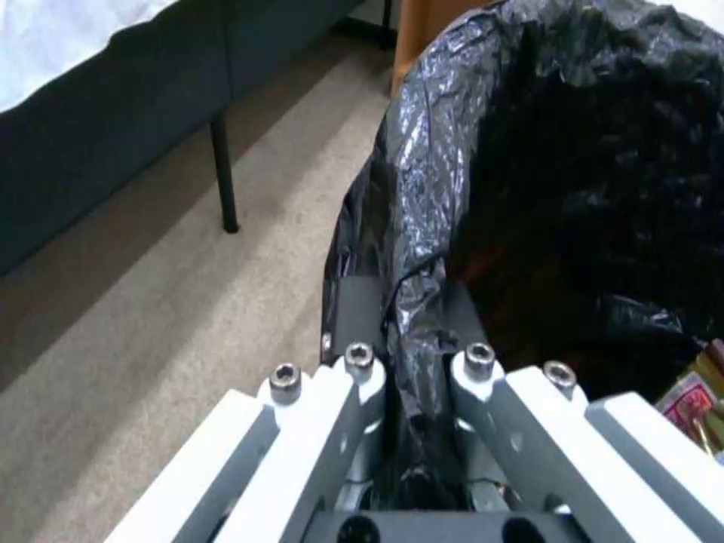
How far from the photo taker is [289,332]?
570mm

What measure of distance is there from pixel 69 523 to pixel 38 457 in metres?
0.081

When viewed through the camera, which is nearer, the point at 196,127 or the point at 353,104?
the point at 196,127

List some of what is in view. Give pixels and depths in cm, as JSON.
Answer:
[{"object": "bin", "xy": [574, 151], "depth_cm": 17.5}]

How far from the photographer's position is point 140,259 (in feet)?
2.040

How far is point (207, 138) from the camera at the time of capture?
0.873 metres

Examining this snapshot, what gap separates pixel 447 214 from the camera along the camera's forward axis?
0.107 metres

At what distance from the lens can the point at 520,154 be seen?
0.173m

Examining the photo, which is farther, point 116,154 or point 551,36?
point 116,154

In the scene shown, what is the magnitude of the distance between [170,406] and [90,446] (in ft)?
0.296

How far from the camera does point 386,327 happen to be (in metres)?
0.101

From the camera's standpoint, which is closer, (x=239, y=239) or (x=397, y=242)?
(x=397, y=242)

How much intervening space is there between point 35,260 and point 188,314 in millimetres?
269

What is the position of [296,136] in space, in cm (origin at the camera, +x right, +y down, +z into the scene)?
(-16.4, -25.5, 93.1)

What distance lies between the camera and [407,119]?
117 millimetres

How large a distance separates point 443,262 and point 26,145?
1.207 feet

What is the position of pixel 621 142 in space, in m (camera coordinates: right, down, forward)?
(0.122, -0.045, 0.171)

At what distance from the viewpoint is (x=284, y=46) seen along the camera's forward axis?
0.671 metres
